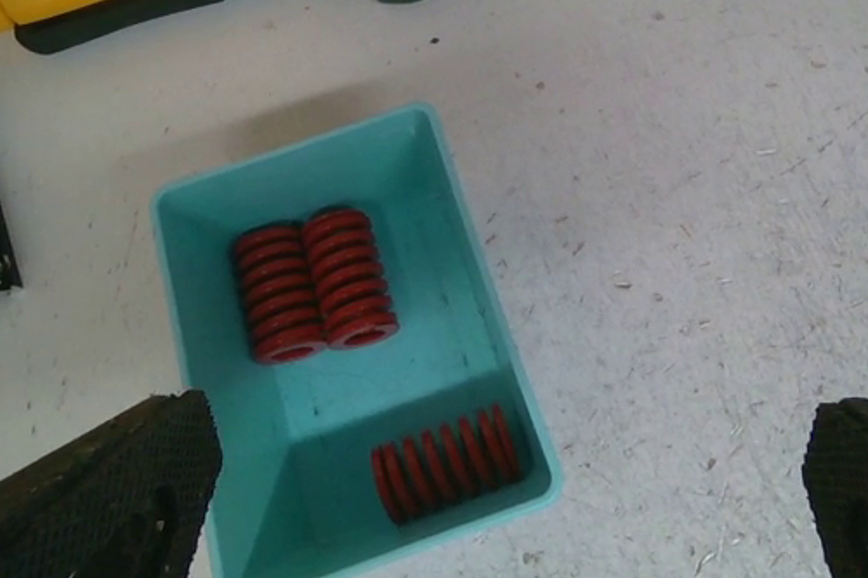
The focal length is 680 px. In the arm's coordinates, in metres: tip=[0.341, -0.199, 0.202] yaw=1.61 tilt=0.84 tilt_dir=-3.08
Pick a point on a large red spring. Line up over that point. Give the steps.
Large red spring: at (429, 476)
Spot straight below the gripper: (536, 459)
Offset right in the picture ≈ -0.041 m
Offset up in the picture ≈ -0.004 m
Picture right, in the arm's axes = (cos(yaw), sin(yaw)) = (cos(1.61), sin(1.61)) = (-0.039, 0.999)
Picture up, in the arm's axes = (-sin(yaw), cos(yaw)) = (-0.999, -0.039)
Move = offset right × picture right + offset up × picture up = -0.041 × (-0.039, 0.999) + (-0.004) × (-0.999, -0.039) = (0.006, -0.041) m
Target = tip + move = (0.341, -0.199) + (0.006, -0.041) = (0.347, -0.240) m
Distance to move = √(0.006² + (-0.041)²) = 0.041 m
Lined up to begin with (within 0.02 m)? 0.041 ≥ 0.02, so no
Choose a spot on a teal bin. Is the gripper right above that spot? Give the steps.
Teal bin: at (299, 521)
Spot straight below the gripper: (536, 459)
Offset right in the picture ≈ -0.093 m
Offset up in the picture ≈ -0.020 m
Picture right, in the arm's axes = (cos(yaw), sin(yaw)) = (cos(1.61), sin(1.61)) = (-0.039, 0.999)
Picture up, in the arm's axes = (-sin(yaw), cos(yaw)) = (-0.999, -0.039)
Move = offset right × picture right + offset up × picture up = -0.093 × (-0.039, 0.999) + (-0.020) × (-0.999, -0.039) = (0.024, -0.092) m
Target = tip + move = (0.341, -0.199) + (0.024, -0.092) = (0.365, -0.291) m
Distance to move = √(0.024² + (-0.092)²) = 0.095 m
Lined up (within 0.02 m)? 0.095 ≥ 0.02, so no
